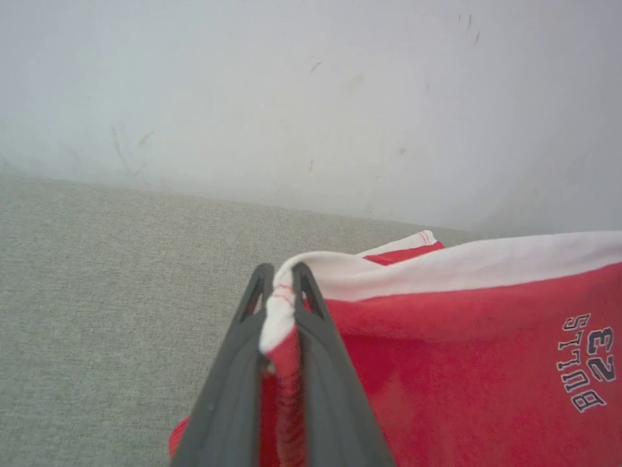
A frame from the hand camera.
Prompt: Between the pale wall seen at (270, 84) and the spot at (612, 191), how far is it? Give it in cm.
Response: approximately 61.7 centimeters

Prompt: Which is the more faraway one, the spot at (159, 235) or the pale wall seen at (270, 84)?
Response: the pale wall seen at (270, 84)

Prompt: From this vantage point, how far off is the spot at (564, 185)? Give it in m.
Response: approximately 0.546 meters

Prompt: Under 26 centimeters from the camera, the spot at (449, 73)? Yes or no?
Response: no

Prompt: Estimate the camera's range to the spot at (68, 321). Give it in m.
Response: approximately 0.186 meters

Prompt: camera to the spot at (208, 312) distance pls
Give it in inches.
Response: approximately 8.5 inches

